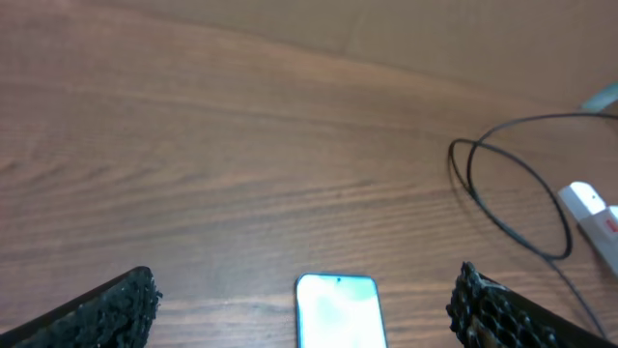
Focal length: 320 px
Q: tool tip to the phone at pixel column 338, row 299, distance please
Report lengths in cm.
A: 18.7 cm
